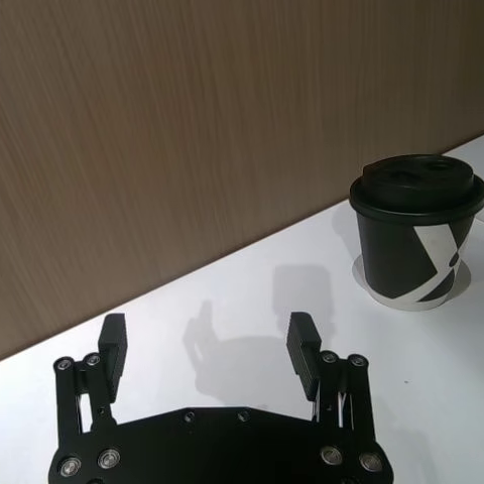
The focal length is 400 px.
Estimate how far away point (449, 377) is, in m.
0.260
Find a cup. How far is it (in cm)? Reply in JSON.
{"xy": [416, 253], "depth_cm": 28.1}
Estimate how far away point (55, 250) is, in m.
0.357
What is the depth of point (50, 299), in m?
0.373
